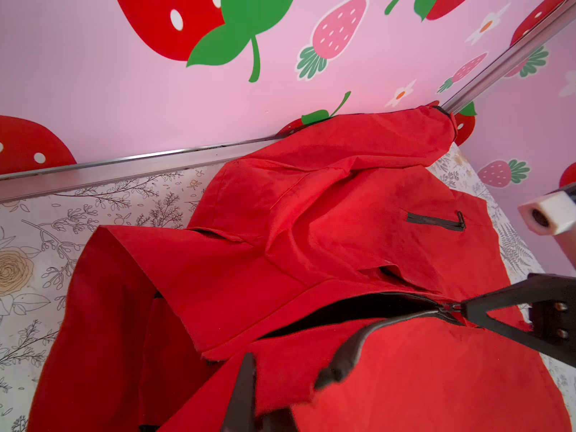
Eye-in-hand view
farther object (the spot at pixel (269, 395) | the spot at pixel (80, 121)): spot at pixel (80, 121)
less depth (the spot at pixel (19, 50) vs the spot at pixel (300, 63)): spot at pixel (19, 50)
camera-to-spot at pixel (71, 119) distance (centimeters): 20.8
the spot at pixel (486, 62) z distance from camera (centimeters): 57.2
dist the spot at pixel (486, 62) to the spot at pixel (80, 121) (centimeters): 74.8
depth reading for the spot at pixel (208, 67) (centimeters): 24.2
